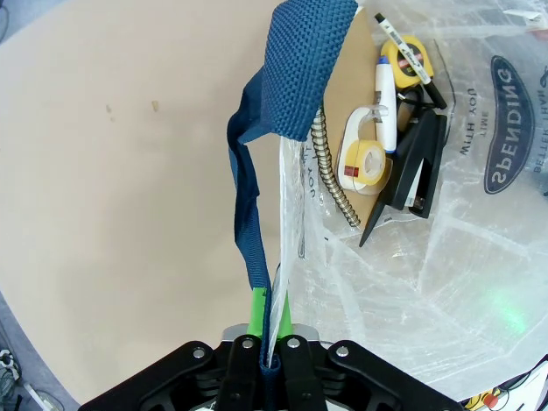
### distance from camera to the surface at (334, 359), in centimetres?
9.2 centimetres

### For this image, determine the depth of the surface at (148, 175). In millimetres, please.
345 millimetres

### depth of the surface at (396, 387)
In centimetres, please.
7.7 centimetres

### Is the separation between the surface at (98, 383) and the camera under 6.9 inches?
no

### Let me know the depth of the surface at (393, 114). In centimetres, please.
30.7 centimetres

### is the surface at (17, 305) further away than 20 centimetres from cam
yes

